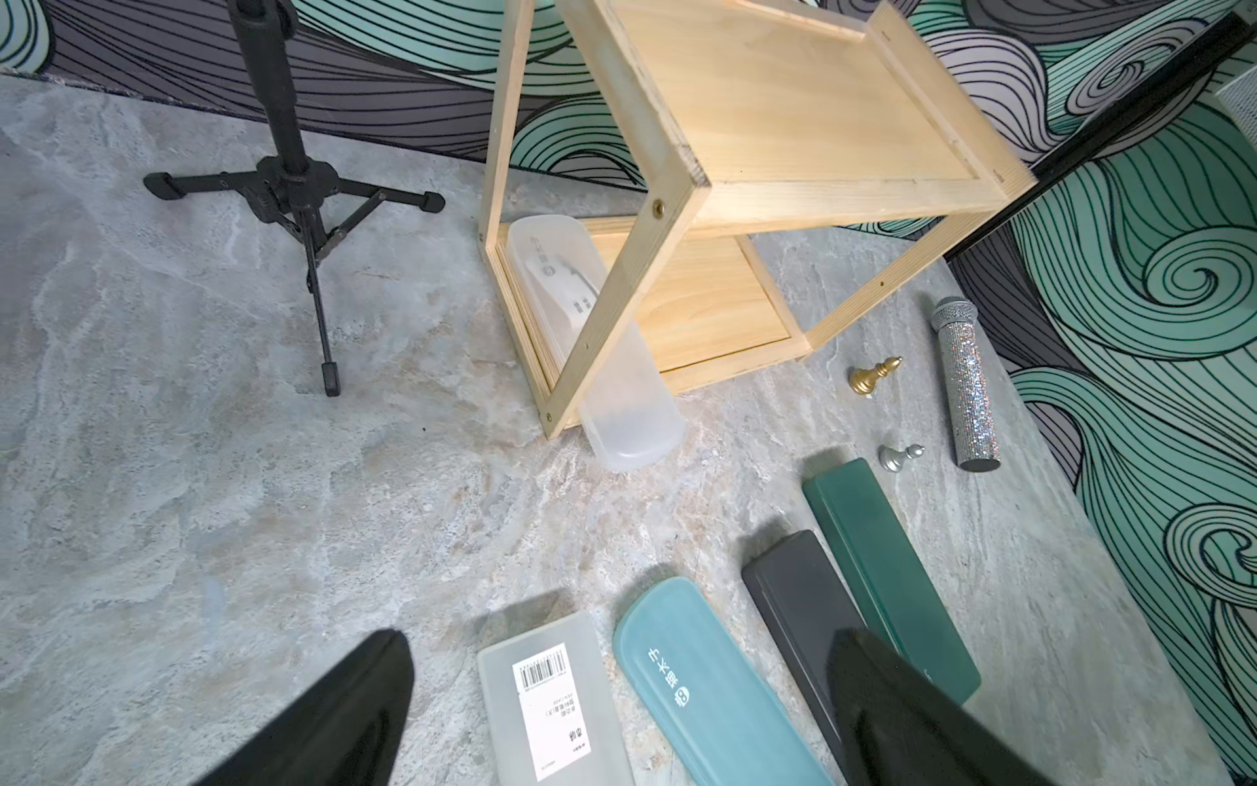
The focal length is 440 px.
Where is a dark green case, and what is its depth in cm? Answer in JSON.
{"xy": [892, 591], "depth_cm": 37.5}
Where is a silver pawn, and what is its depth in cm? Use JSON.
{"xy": [892, 456], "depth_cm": 46.5}
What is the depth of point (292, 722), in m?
0.068
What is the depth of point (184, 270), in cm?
29.7
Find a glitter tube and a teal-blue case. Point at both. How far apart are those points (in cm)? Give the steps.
Glitter tube: at (953, 320), depth ≈ 58.3 cm
Teal-blue case: at (717, 711), depth ≈ 29.1 cm
Difference across the image ≈ 47.6 cm
Depth difference = 58.3 - 29.1 = 29.2 cm
Straight-line distance = √(difference across the image² + depth difference²) = √(47.6² + 29.2²) = 55.8 cm
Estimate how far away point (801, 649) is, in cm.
32.5
